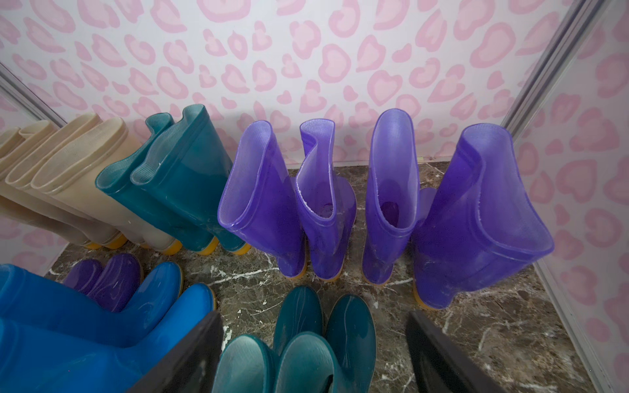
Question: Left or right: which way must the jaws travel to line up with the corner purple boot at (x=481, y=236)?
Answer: Right

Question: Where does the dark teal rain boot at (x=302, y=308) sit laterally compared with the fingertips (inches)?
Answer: 0.7 inches left

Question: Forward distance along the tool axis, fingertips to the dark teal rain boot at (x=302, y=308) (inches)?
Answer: 8.0 inches

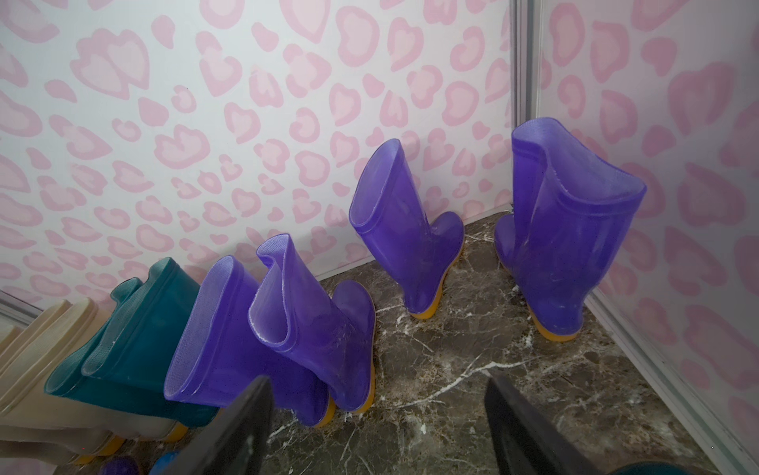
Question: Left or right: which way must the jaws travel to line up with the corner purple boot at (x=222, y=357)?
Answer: Left

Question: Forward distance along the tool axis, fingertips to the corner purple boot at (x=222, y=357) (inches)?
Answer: 5.2 inches

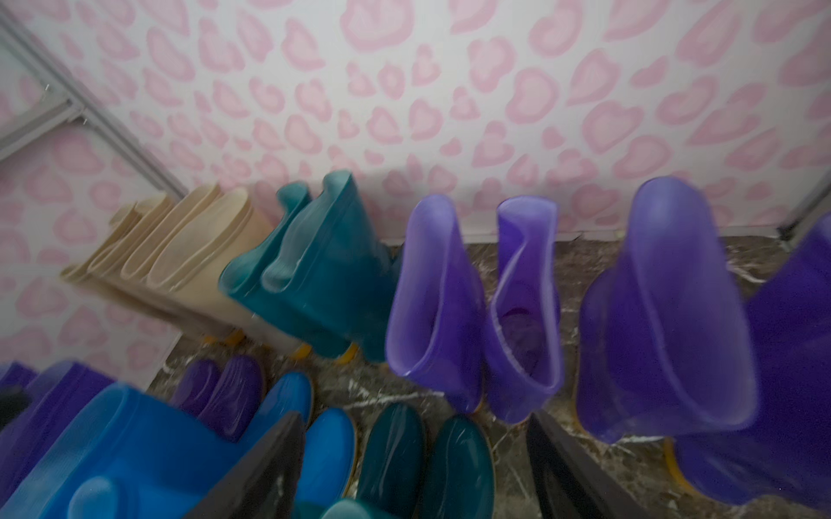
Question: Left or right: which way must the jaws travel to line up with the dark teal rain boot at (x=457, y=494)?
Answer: Right

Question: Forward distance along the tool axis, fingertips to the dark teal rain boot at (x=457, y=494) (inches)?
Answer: 4.8 inches

